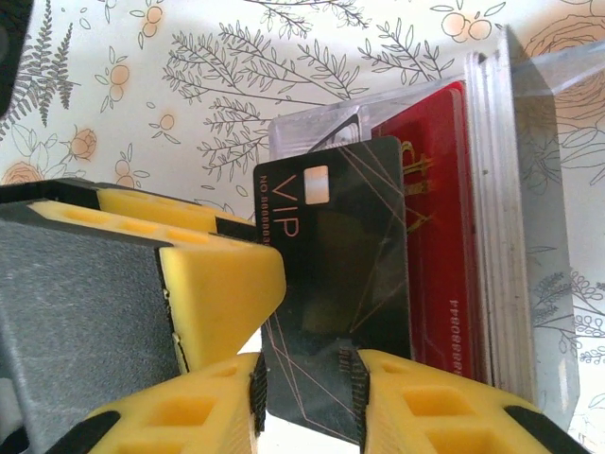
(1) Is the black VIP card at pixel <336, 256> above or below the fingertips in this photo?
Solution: The black VIP card at pixel <336, 256> appears above the fingertips in the photo.
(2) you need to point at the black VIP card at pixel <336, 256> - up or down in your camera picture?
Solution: It's up.
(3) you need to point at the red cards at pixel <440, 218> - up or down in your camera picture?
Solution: It's up.
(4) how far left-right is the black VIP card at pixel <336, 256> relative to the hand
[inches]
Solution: Something like 0.3 inches to the right.
